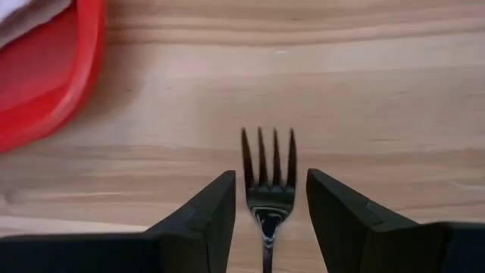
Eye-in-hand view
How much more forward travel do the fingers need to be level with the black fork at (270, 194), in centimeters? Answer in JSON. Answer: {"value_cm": 1.7}
